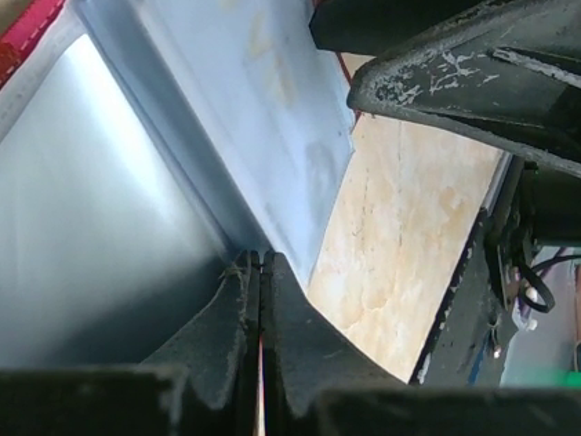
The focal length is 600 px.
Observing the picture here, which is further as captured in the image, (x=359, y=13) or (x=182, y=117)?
(x=359, y=13)

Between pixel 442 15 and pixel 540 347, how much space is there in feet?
1.645

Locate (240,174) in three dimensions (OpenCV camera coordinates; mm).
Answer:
(-12, -10, 136)

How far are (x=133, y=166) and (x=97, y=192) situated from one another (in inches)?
0.42

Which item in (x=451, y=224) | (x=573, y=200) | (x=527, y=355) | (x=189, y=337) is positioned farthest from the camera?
(x=527, y=355)

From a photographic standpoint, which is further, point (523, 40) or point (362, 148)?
point (362, 148)

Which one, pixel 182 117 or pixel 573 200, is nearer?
pixel 182 117

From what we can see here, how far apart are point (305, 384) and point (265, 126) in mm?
86

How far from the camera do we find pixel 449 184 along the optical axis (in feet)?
1.067

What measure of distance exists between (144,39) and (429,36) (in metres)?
0.067

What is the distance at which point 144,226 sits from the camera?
12.2 centimetres

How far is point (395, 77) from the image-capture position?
141 millimetres

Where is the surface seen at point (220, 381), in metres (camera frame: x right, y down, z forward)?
(-0.009, 0.020, 0.073)

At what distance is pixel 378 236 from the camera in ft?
0.792

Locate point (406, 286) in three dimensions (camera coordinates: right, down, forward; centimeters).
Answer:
(5.1, 3.0, 27.1)

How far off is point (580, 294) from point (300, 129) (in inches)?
31.65

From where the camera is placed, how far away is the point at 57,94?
0.334 feet

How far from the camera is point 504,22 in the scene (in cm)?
13.6

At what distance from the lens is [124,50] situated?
110 mm

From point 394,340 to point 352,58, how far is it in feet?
0.404

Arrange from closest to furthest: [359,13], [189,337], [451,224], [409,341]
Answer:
[189,337], [359,13], [409,341], [451,224]

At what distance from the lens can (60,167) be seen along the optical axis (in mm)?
103

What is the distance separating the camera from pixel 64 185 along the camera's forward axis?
104 millimetres
